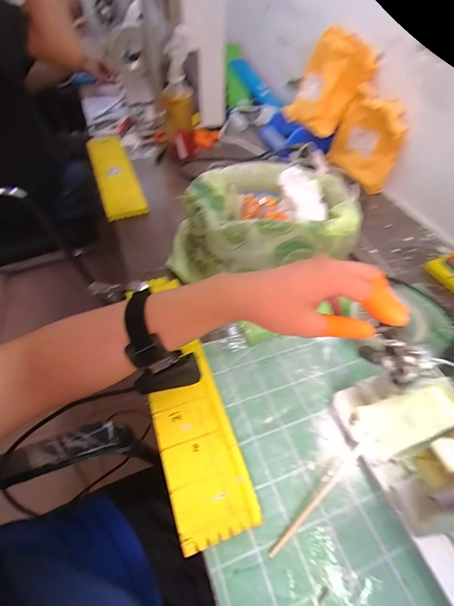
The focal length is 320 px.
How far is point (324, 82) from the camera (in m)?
0.695
